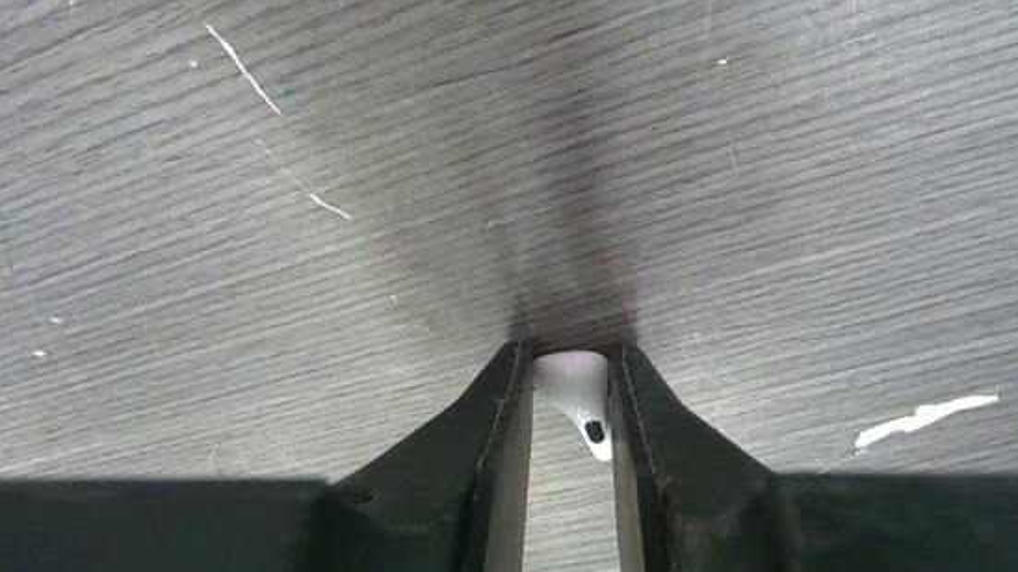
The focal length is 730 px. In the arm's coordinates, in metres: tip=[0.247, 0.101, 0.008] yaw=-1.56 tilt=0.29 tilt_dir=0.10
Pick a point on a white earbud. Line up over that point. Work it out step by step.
White earbud: pixel (569, 377)
Spot straight below the gripper: (572, 361)
Error right in the picture ≈ -0.001 m
Error up in the picture ≈ 0.000 m
Picture right, in the arm's axes = (cos(yaw), sin(yaw)) = (cos(-1.56), sin(-1.56)) = (0.011, -1.000)
Picture up, in the arm's axes = (-sin(yaw), cos(yaw)) = (1.000, 0.011)
Move = error right × picture right + error up × picture up = -0.001 × (0.011, -1.000) + 0.000 × (1.000, 0.011) = (0.000, 0.001) m
Goal = tip + move = (0.247, 0.101) + (0.000, 0.001) = (0.247, 0.102) m
Length of the move = √(0.000² + 0.001²) = 0.001 m
Already lined up (within 0.02 m)? 0.001 < 0.02, so yes
